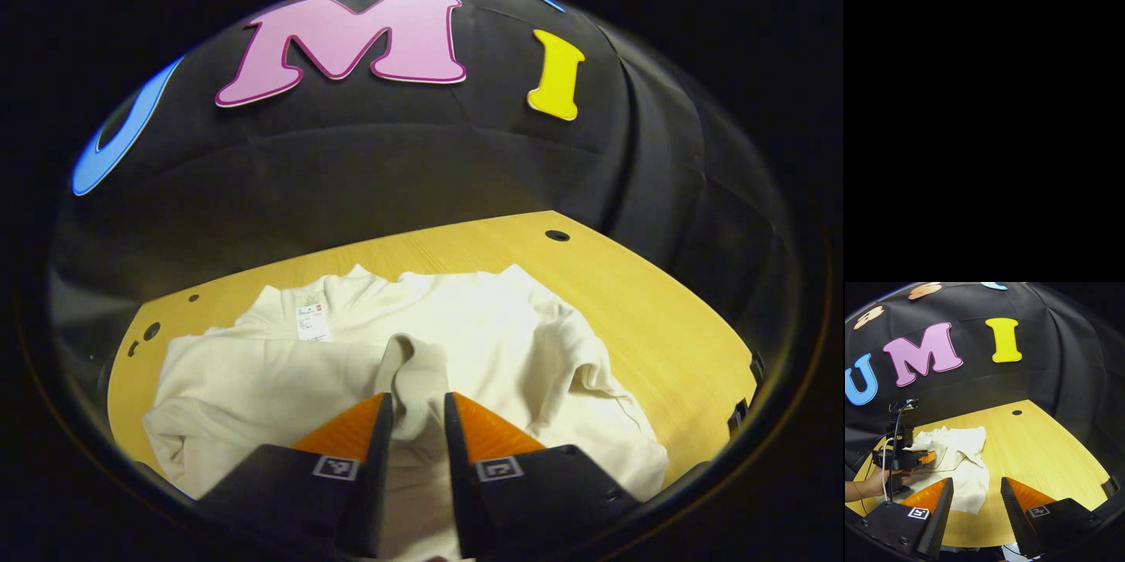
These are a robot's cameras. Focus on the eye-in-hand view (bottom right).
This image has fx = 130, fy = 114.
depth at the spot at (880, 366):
404mm
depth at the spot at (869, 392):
456mm
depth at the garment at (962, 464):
382mm
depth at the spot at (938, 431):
603mm
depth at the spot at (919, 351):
434mm
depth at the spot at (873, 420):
597mm
